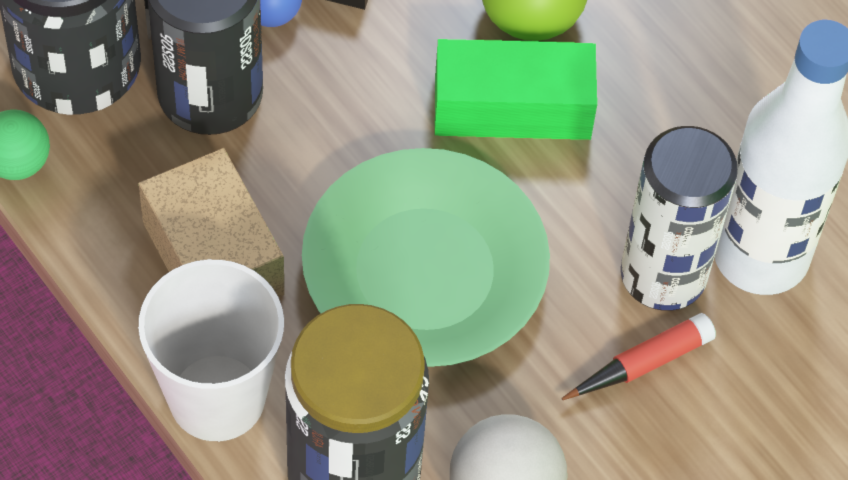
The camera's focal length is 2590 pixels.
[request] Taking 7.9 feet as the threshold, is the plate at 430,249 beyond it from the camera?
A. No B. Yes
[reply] A. No
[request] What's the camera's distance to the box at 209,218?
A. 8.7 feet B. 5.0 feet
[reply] B. 5.0 feet
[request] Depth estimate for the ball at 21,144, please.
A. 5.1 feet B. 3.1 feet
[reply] A. 5.1 feet
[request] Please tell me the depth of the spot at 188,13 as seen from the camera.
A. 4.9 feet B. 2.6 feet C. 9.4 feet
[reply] A. 4.9 feet
